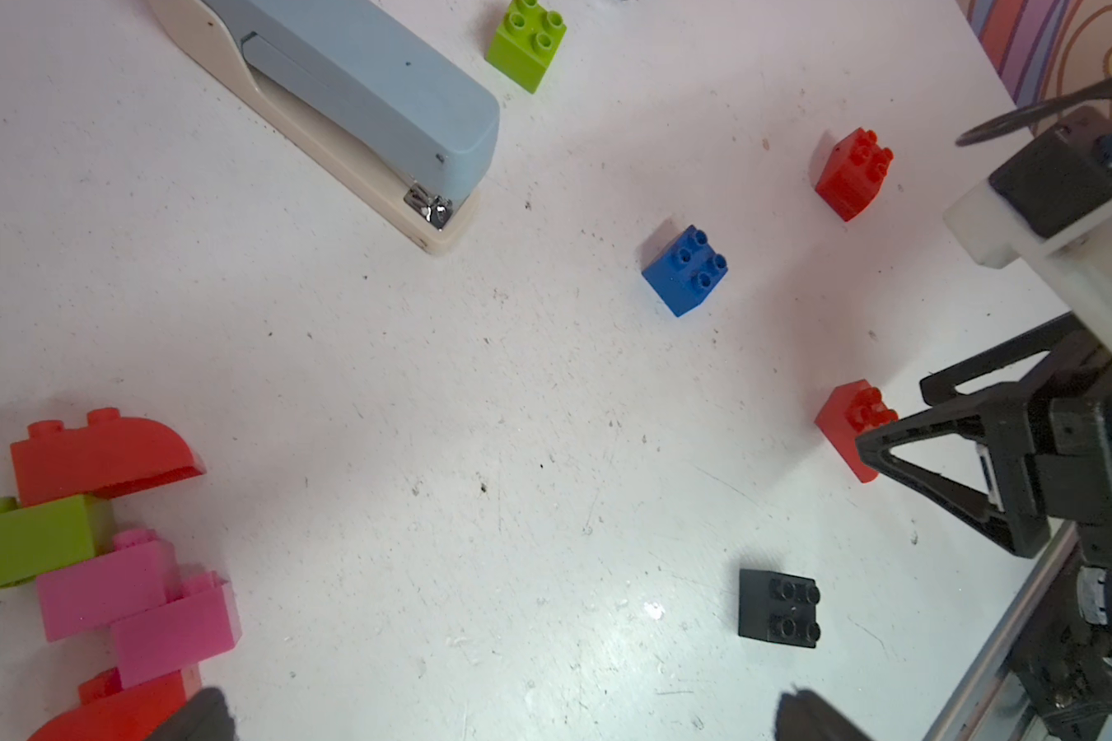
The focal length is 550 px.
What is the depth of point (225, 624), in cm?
17.8
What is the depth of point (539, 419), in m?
0.264
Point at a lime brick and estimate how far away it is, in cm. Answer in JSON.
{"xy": [524, 47], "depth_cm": 28.4}
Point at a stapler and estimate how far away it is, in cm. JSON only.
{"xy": [376, 104], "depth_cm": 20.6}
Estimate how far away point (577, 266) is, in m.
0.290
